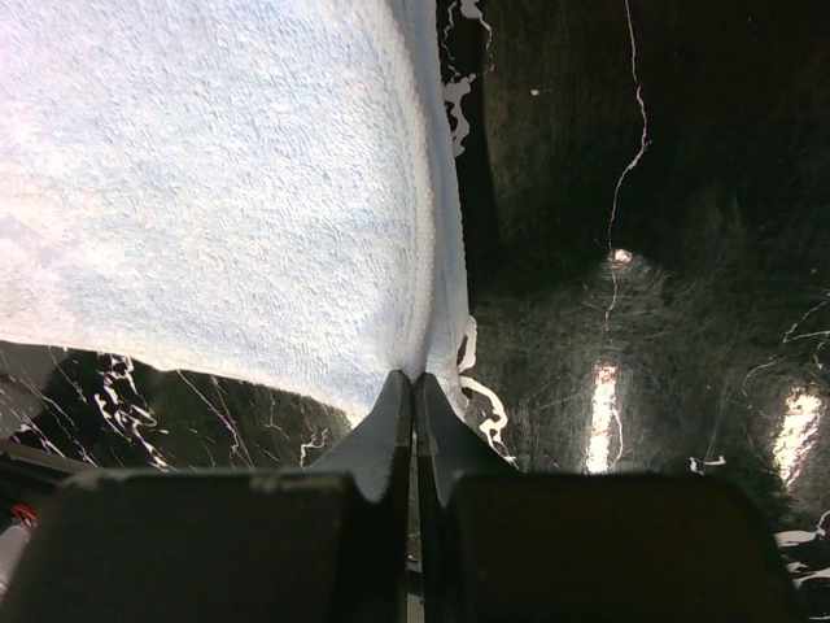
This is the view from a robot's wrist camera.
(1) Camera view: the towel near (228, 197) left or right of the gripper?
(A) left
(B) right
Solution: A
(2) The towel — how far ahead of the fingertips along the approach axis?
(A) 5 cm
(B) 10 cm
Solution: A
